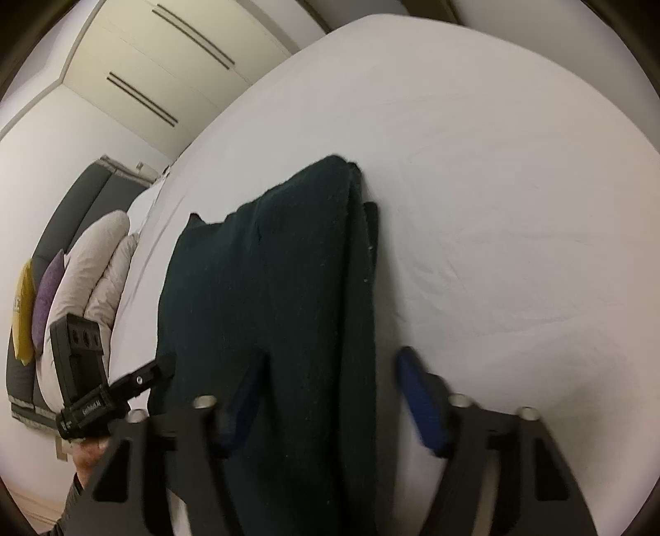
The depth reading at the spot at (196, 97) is 1.56 m.
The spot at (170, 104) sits 1.53 m from the camera.
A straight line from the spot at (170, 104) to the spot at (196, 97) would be 0.28 m long.
